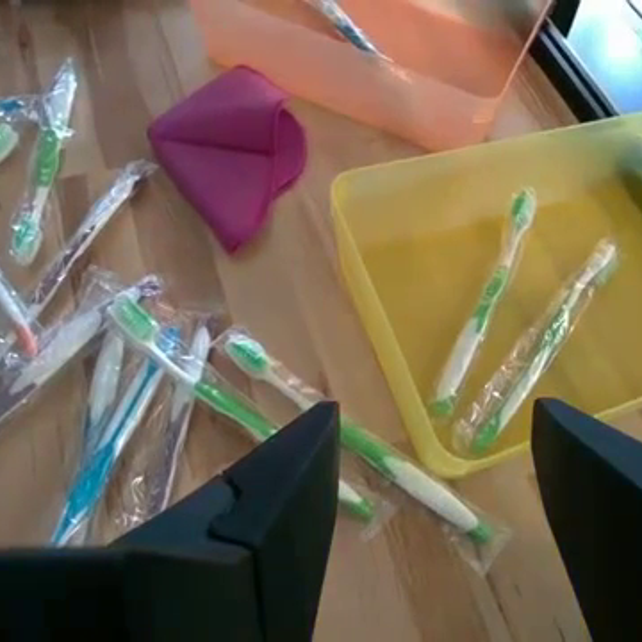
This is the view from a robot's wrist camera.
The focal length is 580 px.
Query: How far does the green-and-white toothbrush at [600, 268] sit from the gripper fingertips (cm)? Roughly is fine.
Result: 32 centimetres
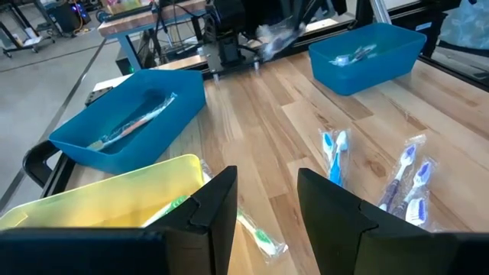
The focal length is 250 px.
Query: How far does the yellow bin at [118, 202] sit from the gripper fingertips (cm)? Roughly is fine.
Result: 31 centimetres
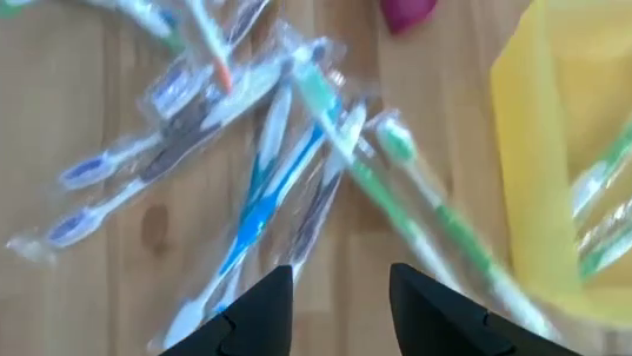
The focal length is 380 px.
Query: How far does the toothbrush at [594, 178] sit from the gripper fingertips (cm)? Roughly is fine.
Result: 23 centimetres
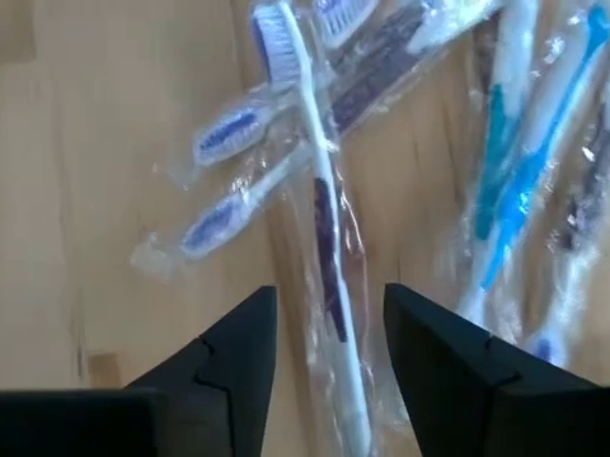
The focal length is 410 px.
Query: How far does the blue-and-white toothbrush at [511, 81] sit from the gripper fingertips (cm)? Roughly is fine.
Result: 12 centimetres
